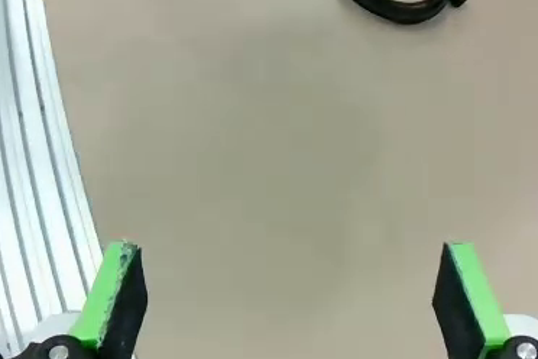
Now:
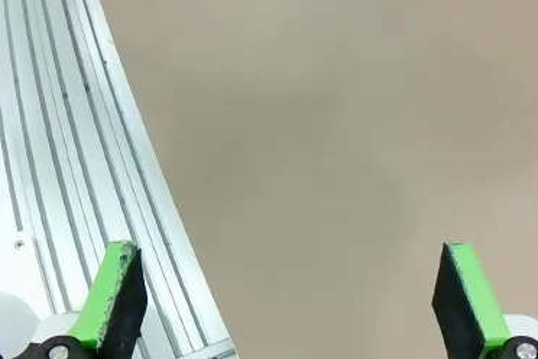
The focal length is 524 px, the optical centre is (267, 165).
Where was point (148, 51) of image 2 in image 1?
[94, 100]
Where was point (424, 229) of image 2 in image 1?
[351, 312]
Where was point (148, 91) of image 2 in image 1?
[91, 148]
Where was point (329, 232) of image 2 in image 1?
[257, 311]
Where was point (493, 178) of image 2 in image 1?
[430, 261]
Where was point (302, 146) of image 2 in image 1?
[240, 219]
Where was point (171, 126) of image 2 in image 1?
[112, 189]
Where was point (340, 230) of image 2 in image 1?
[268, 310]
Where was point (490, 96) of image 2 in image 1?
[441, 168]
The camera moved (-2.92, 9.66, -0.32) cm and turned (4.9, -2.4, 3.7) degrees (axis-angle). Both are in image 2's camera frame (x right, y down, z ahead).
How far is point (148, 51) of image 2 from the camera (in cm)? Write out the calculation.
Match in image 1: (94, 100)
Lens distortion: too large to triangulate
Estimated depth ~ 47.0 cm
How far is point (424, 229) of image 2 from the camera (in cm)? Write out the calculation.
Match in image 1: (351, 312)
Lens distortion: too large to triangulate
Estimated depth ~ 39.2 cm
